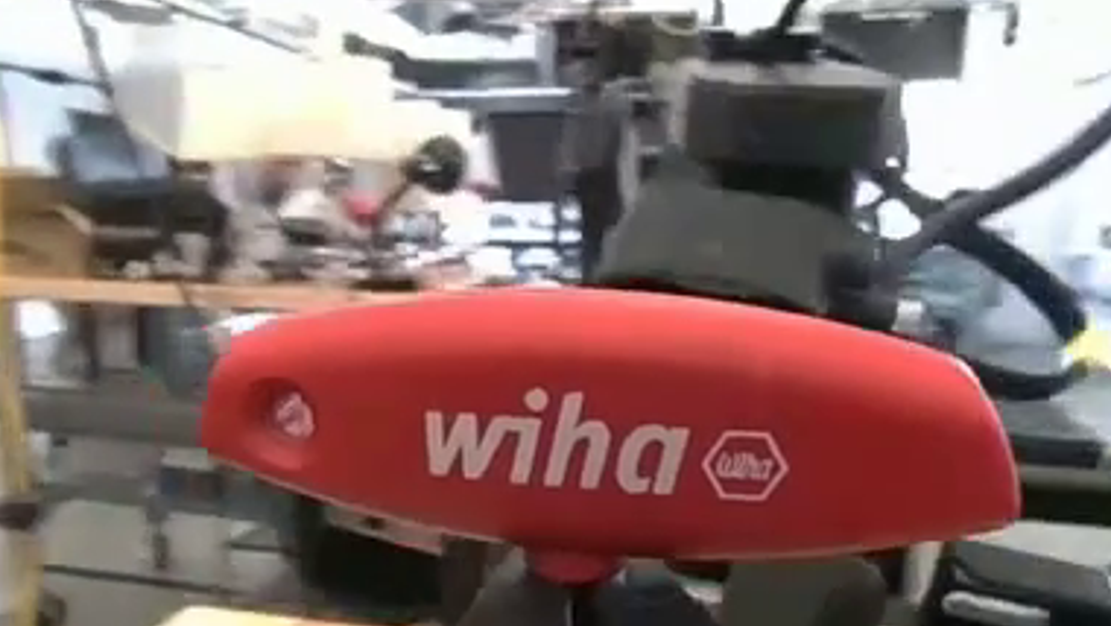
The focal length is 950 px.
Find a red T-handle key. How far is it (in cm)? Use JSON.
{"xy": [589, 425], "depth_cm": 8.8}
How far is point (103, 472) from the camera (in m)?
2.68
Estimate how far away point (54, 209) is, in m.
2.33
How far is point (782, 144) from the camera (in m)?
0.23
